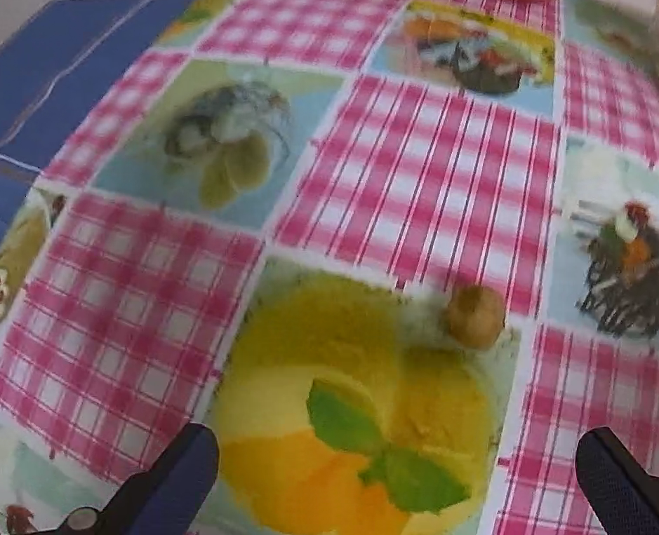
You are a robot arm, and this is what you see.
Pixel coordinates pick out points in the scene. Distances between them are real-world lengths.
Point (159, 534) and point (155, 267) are 13.3 centimetres apart.
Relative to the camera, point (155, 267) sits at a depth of 18.5 centimetres.
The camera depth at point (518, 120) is 21.2 centimetres.
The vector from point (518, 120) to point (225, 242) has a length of 16.6 centimetres.
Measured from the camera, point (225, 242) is 18.8 centimetres away.
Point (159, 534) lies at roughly 7.1 centimetres from the camera.
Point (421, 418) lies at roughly 14.9 centimetres from the camera.
